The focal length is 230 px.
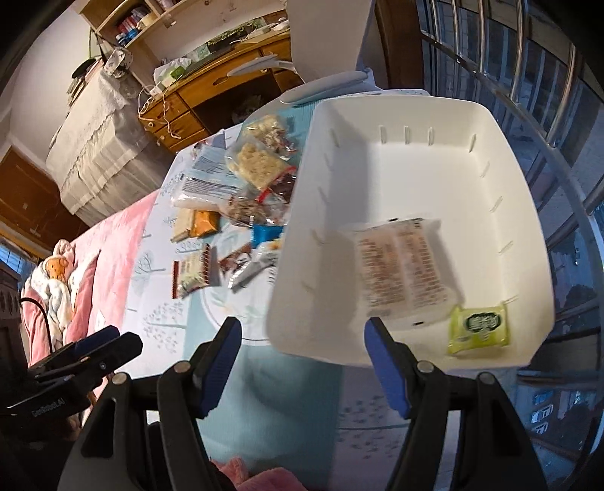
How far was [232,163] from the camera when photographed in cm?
32.9

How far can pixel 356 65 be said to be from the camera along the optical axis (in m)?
0.465

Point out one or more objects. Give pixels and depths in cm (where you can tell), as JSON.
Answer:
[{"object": "small green packet", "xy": [478, 329], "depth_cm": 17.3}, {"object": "clear flat wrapped snack", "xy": [400, 268]}]

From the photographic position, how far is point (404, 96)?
23.0 cm

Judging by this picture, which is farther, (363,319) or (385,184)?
(385,184)

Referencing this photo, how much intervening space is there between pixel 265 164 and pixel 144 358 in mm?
397

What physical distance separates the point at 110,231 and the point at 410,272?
3.939 ft

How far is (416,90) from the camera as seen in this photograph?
13.83 inches

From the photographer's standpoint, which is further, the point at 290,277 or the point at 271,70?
the point at 271,70

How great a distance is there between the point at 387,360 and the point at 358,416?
172 mm

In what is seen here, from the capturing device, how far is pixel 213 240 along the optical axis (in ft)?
1.164

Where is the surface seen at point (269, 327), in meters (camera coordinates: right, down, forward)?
(-0.026, 0.054, 0.178)

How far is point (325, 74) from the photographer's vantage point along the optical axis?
0.625 m

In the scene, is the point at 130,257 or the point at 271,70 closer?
the point at 130,257

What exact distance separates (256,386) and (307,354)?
0.429 ft

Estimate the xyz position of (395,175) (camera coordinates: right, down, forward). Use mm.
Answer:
(130, -118, 290)

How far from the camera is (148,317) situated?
0.348 m

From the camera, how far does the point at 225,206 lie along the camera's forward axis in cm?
32.6
